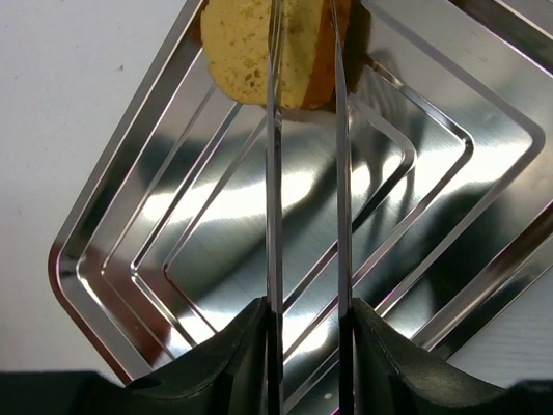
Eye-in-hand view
**Please say whether the silver tray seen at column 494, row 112 lies to the right of the robot's hand.**
yes

**The tan bread slice is how far from the camera (inches)?**
Its depth is about 8.7 inches.

**How far must I translate sideways so my jaws align with the tan bread slice (inches)?**
It's 1.6 inches to the left.

**what is distance of the silver tray to the camera
(in inches)**
That's 7.9 inches.

